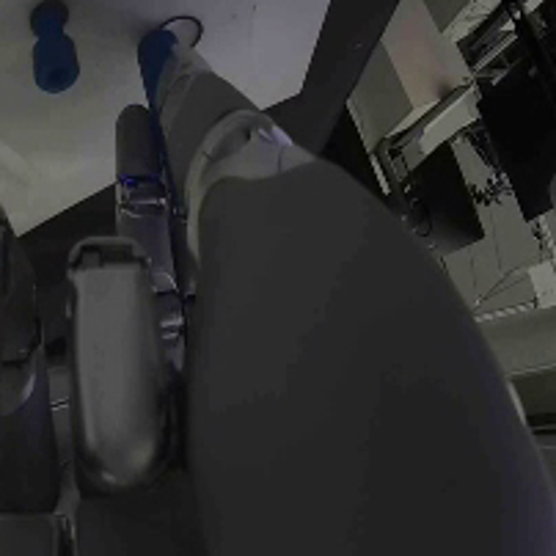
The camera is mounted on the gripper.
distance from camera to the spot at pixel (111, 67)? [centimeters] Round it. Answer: 13cm
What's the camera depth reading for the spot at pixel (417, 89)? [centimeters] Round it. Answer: 118cm
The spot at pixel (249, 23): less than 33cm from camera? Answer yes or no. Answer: Yes
